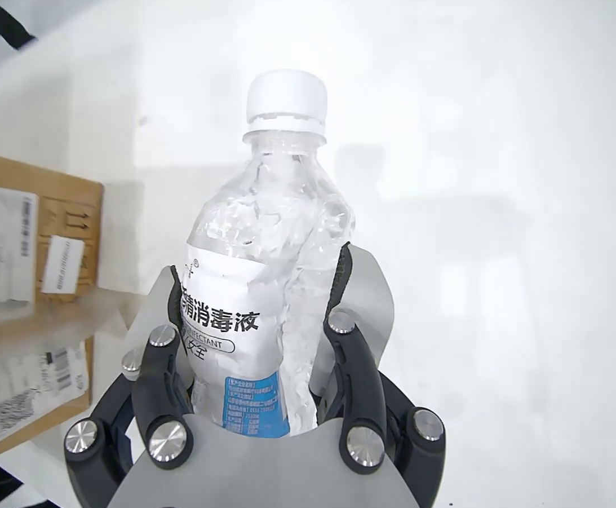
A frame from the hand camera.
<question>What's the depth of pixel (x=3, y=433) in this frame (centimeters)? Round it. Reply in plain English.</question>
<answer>Roughly 17 cm.</answer>
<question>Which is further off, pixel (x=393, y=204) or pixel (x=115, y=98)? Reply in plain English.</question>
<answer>The more distant is pixel (x=115, y=98).</answer>
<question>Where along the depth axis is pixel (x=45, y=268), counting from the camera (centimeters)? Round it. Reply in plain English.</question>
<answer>Approximately 21 cm.</answer>
